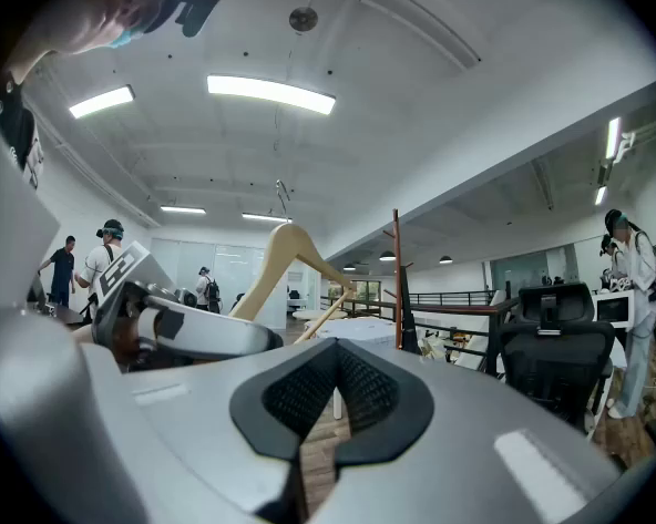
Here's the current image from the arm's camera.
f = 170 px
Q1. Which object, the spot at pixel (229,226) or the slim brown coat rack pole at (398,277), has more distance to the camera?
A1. The spot at pixel (229,226), I'd say.

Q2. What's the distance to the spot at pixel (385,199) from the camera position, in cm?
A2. Looks like 250.6 cm.

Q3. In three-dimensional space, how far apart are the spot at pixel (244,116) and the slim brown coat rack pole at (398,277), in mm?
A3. Approximately 3242 mm.

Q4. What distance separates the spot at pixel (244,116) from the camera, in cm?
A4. About 205.9 cm from the camera.

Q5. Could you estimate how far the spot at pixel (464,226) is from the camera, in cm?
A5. Roughly 446.9 cm from the viewpoint.

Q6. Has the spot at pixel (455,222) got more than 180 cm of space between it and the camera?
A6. yep

